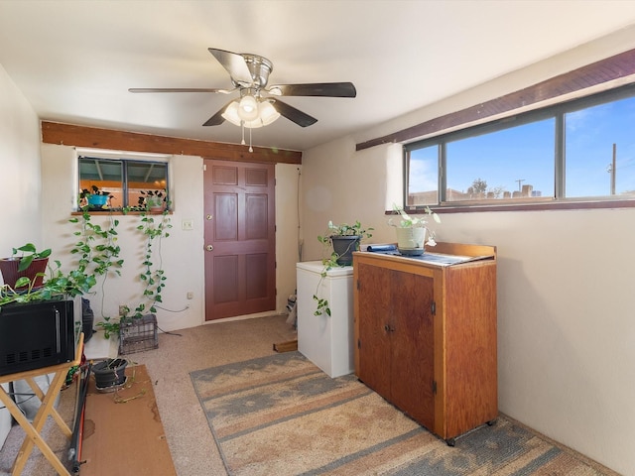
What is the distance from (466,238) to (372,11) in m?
1.62

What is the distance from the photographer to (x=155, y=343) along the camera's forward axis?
11.1 ft

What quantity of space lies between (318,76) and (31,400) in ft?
8.90

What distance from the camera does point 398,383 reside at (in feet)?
7.26

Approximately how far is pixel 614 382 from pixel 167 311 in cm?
391

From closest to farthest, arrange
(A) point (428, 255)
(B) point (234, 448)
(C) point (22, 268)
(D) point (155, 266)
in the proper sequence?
1. (C) point (22, 268)
2. (B) point (234, 448)
3. (A) point (428, 255)
4. (D) point (155, 266)

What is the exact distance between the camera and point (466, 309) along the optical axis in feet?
6.38

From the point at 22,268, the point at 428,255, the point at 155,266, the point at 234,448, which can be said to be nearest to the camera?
the point at 22,268

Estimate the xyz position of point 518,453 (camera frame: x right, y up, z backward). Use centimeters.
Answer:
(110, -118, -182)

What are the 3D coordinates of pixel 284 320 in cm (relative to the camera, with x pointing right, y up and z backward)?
(-42, -106, -423)

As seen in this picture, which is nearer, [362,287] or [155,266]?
[362,287]

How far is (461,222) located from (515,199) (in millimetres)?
376

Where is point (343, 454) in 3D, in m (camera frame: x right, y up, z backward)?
(0.14, -1.18, -1.81)

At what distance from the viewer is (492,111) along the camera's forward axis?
2.21 m

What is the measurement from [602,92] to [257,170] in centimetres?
343

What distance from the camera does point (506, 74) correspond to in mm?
2125

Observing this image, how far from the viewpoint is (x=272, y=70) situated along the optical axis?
6.72ft

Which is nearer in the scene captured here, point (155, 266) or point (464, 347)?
point (464, 347)

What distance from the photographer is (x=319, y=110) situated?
284 centimetres

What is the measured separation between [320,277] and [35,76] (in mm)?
2406

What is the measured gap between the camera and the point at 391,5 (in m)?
1.45

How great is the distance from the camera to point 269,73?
1995 millimetres

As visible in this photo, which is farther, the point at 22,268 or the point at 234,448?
the point at 234,448
